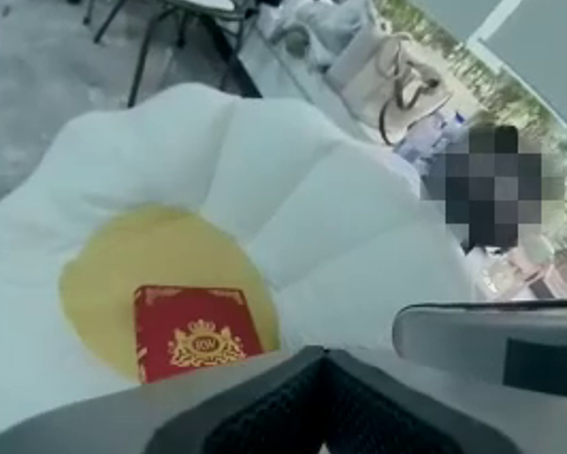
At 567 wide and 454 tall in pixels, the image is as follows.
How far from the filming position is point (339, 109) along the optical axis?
950mm

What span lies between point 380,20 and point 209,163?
29.31 inches

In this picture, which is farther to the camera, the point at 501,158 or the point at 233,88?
the point at 233,88

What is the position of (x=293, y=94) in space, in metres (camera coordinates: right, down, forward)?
(0.030, -0.488, 1.126)

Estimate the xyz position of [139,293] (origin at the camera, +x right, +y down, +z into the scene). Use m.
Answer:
(-0.208, 0.098, 0.454)

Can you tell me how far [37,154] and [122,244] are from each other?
0.483m

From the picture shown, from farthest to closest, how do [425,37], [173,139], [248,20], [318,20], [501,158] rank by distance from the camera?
[248,20], [425,37], [318,20], [501,158], [173,139]

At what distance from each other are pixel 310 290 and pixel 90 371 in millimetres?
381

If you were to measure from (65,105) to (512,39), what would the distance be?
135.5 cm

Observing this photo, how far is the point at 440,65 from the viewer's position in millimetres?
1113

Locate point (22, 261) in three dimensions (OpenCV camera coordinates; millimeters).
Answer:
(-427, 64, 462)

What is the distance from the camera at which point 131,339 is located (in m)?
0.463

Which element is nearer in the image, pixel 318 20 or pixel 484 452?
pixel 484 452

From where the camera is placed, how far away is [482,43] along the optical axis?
0.748m

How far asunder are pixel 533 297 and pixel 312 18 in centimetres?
114.1

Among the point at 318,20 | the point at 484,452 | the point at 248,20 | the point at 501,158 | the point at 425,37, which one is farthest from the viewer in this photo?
the point at 248,20

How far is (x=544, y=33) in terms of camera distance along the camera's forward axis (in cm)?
60.9

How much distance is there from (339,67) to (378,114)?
0.197 m

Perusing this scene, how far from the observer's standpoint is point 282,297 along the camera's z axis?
2.068 ft

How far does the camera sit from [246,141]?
660 millimetres

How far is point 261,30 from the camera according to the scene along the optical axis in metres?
1.217

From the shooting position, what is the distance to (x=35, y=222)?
0.493 metres

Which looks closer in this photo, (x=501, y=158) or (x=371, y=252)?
(x=371, y=252)
